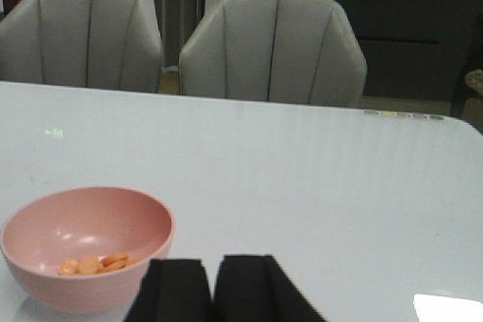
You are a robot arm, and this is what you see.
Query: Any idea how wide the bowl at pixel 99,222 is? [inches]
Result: Approximately 4.7 inches
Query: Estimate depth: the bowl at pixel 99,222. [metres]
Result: Approximately 0.445 metres
